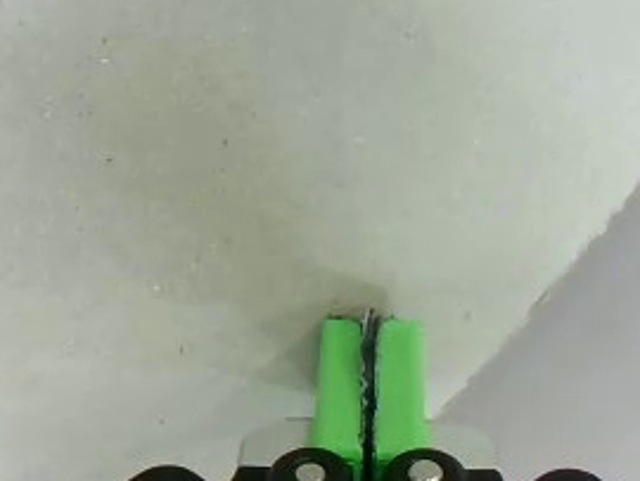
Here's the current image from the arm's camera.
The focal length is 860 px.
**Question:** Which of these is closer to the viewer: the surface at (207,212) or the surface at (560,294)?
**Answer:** the surface at (207,212)

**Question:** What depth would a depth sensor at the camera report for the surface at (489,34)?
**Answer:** 5.1 inches

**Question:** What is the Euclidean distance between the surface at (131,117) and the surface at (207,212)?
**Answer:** 0.8 inches

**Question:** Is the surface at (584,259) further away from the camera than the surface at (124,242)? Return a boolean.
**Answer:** true

